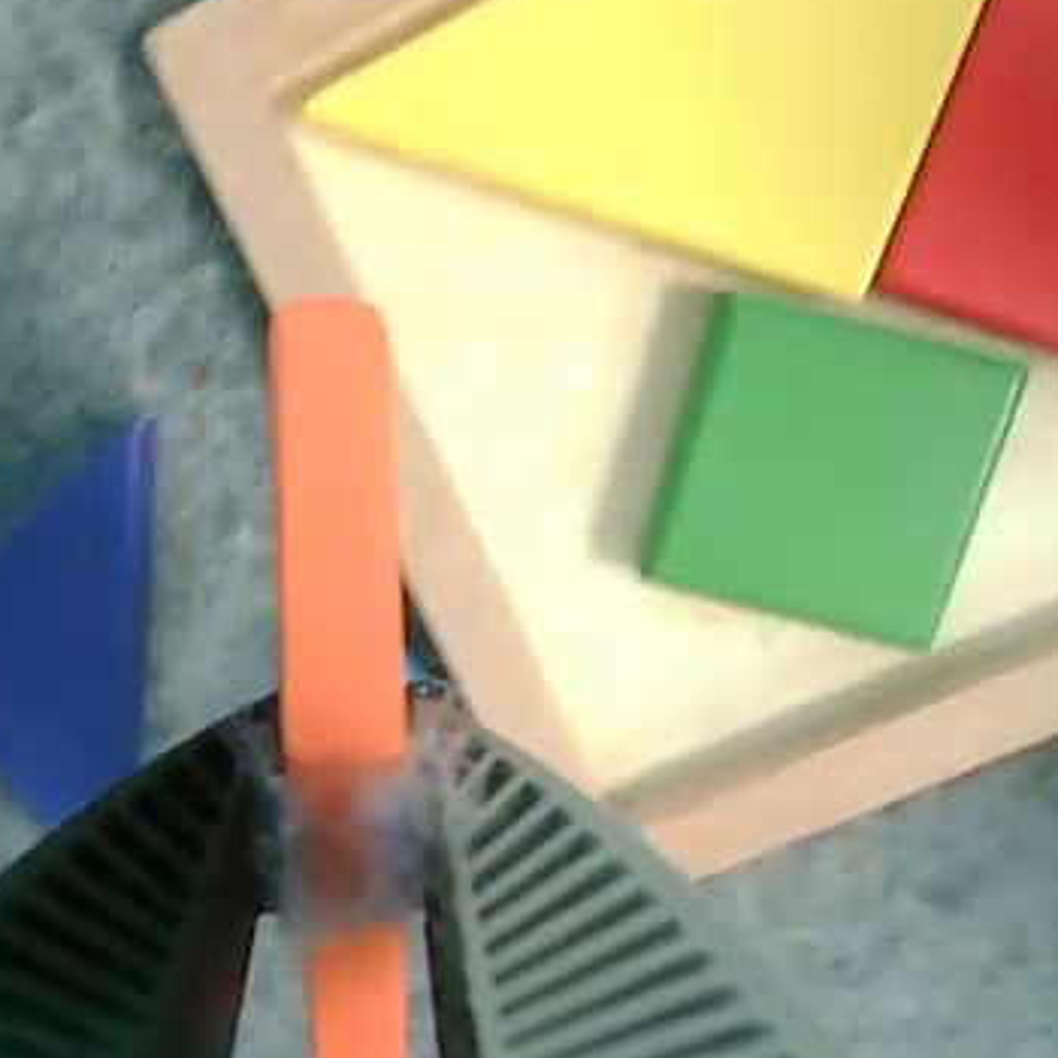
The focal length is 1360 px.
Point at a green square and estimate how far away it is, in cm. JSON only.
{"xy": [838, 442], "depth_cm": 15.7}
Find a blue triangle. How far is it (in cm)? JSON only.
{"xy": [25, 648], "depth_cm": 17.4}
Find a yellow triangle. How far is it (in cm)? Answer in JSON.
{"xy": [717, 83], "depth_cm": 15.2}
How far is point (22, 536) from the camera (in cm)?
17.1
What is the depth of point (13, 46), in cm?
16.8
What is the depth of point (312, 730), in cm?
11.4
